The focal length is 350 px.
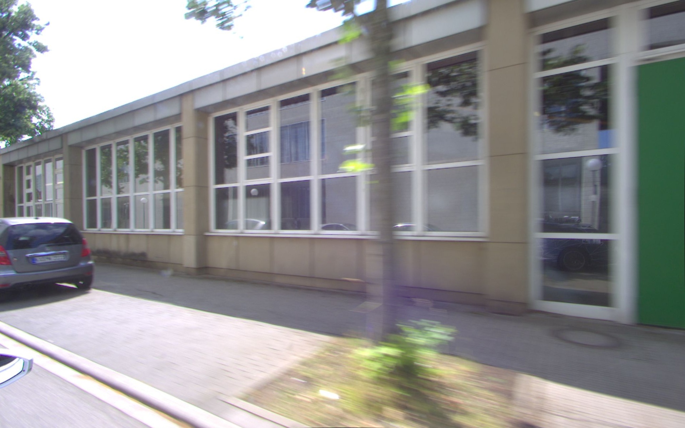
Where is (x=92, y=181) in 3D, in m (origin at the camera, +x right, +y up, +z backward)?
(-10.00, 1.49, -14.01)

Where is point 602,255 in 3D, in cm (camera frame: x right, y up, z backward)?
(651, -85, -880)

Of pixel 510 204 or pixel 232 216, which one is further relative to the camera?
pixel 232 216

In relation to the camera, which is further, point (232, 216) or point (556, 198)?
point (232, 216)

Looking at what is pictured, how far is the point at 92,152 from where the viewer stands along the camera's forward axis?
1388 centimetres

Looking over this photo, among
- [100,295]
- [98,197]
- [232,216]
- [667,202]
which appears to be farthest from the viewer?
[98,197]

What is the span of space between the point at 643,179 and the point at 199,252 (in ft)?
29.9

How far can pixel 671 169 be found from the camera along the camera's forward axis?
4.54m

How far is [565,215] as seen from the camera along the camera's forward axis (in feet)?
17.1

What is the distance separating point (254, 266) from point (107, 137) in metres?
7.86

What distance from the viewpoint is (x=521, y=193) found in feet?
16.5

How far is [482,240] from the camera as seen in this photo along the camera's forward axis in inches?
220

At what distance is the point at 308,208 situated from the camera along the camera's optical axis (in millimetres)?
9263

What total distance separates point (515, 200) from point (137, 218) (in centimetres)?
1153

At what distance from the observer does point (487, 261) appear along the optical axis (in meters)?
5.61

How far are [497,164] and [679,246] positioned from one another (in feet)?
7.96

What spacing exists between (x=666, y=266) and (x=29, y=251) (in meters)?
10.2

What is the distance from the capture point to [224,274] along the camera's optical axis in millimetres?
9116

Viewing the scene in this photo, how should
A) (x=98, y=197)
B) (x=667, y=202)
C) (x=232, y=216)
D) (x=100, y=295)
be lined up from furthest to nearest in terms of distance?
(x=98, y=197), (x=232, y=216), (x=100, y=295), (x=667, y=202)

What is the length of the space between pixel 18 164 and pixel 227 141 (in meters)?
14.6

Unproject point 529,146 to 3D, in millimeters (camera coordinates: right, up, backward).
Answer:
(2661, 1022, -5000)

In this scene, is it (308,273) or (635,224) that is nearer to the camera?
(635,224)

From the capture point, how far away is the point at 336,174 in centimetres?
738
